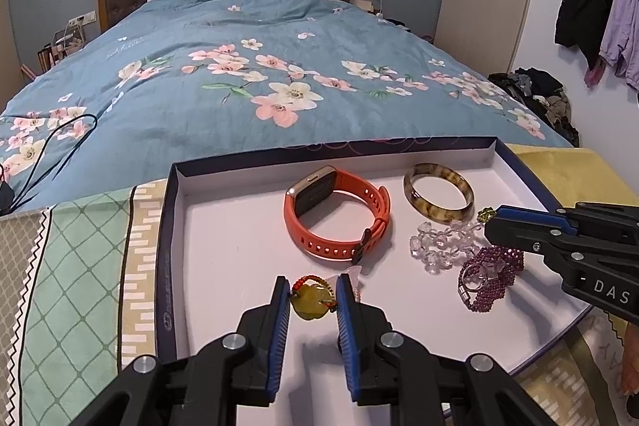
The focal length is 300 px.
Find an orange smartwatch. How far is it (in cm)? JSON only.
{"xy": [317, 186], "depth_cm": 19.5}
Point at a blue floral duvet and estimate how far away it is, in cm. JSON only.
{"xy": [253, 66], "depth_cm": 54.6}
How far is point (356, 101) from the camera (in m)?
0.500
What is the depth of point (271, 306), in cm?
10.0
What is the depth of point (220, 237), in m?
0.185
